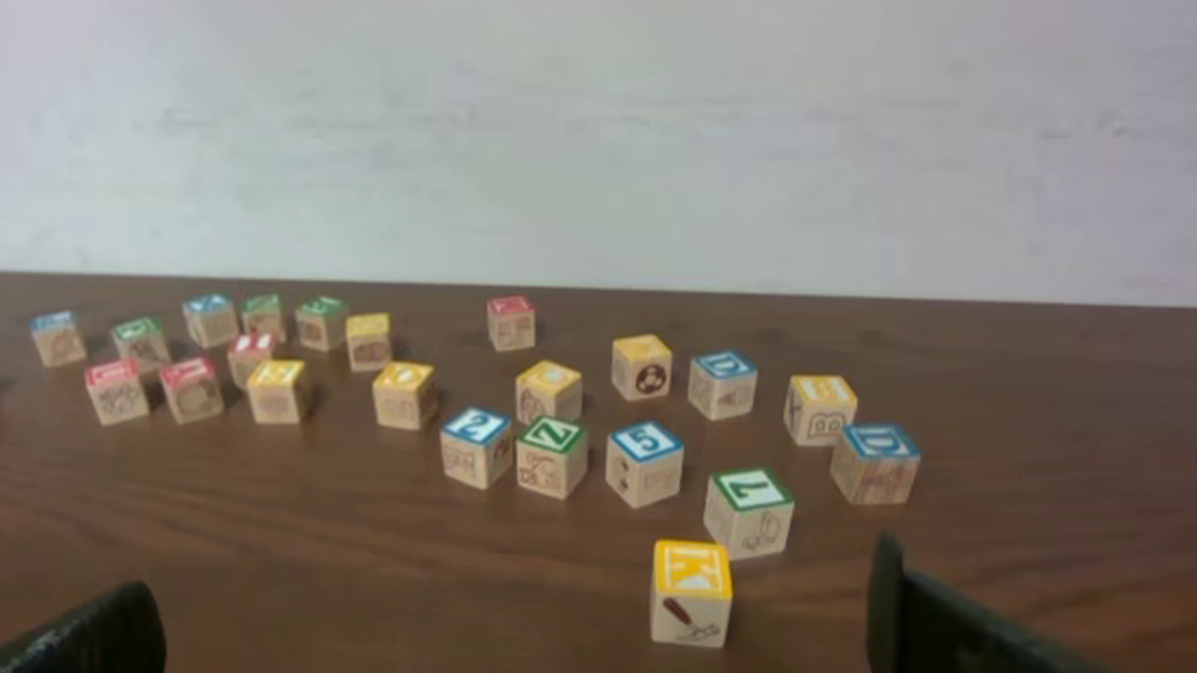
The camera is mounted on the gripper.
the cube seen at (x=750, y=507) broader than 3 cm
Yes.

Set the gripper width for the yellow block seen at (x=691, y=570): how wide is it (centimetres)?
3.0 cm or so.

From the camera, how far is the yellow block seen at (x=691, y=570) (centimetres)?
Approximately 29.2 cm.

